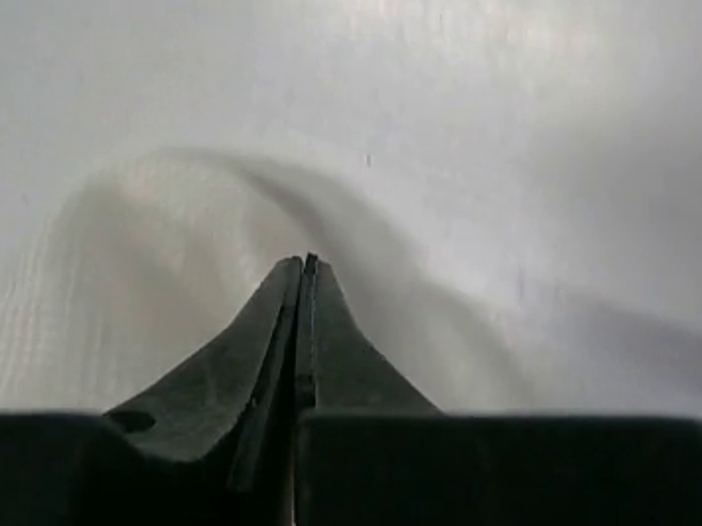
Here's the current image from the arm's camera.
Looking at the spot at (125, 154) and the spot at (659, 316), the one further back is the spot at (125, 154).
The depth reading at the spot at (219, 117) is 9.9 inches.
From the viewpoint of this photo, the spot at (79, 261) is 11.1 inches away.
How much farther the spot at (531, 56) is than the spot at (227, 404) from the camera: 4.8 inches.
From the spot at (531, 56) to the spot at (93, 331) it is 7.1 inches.
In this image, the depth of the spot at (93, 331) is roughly 11.0 inches.
